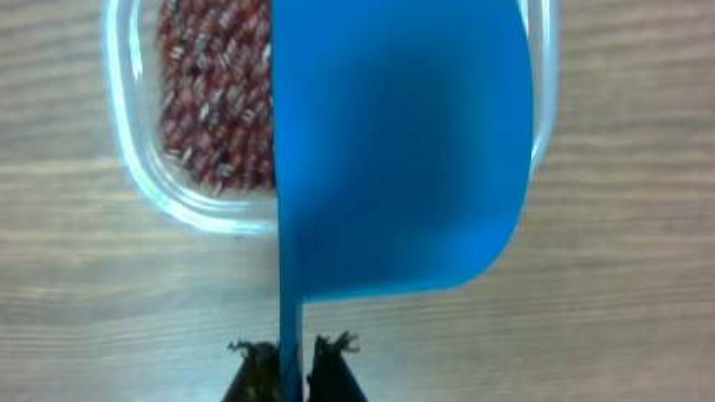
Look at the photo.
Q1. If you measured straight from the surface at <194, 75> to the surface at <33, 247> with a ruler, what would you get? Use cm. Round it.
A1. Approx. 14 centimeters.

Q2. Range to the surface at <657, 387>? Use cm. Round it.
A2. Approx. 32 centimeters.

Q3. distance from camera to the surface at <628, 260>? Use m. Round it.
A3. Approx. 0.30 meters.

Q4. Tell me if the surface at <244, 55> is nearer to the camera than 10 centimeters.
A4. No.

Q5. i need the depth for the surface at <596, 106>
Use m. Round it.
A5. Approx. 0.27 meters.

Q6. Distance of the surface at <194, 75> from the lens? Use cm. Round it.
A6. Approx. 20 centimeters.

